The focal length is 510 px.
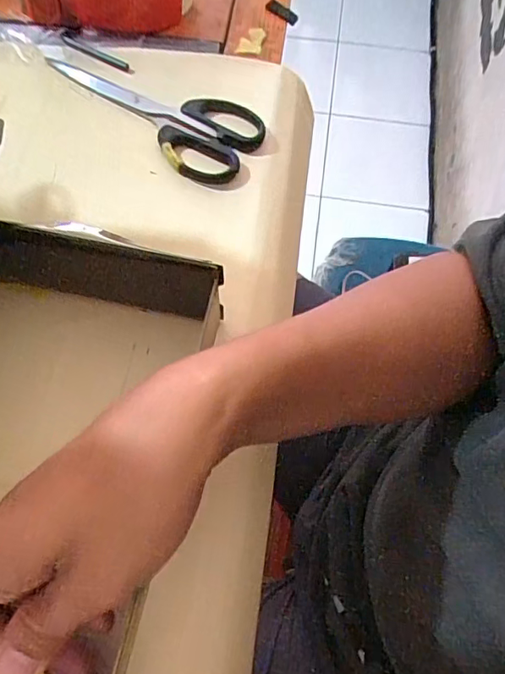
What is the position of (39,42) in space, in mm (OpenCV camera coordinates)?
(-186, -253, 457)

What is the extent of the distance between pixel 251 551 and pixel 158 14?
0.444m

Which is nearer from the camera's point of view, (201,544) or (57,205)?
(201,544)

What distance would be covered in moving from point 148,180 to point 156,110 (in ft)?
0.213

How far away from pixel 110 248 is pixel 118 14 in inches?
11.08

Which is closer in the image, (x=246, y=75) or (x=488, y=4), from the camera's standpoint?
(x=246, y=75)

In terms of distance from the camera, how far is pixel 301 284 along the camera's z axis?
1.927ft

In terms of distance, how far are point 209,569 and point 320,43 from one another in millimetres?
1965

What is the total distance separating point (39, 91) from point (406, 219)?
123.5 cm

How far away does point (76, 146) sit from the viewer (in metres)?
0.406

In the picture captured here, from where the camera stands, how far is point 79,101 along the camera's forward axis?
42.9cm

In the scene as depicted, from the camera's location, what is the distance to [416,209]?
146.8 cm

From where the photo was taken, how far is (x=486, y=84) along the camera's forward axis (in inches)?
47.22

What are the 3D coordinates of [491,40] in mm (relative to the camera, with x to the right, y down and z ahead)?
(534, -661, 1238)

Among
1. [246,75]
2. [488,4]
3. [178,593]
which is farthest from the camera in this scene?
[488,4]

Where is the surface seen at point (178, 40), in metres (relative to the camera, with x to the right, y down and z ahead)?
(-0.065, -0.253, 0.459)

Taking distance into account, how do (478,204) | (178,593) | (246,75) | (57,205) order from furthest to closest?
(478,204) > (246,75) > (57,205) > (178,593)

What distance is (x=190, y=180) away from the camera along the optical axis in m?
0.393

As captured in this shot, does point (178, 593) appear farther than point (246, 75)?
No

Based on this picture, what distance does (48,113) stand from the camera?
16.32 inches

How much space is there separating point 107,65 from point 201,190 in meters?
0.153

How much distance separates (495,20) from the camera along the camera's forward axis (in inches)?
48.66

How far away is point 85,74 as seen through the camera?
43.8 centimetres
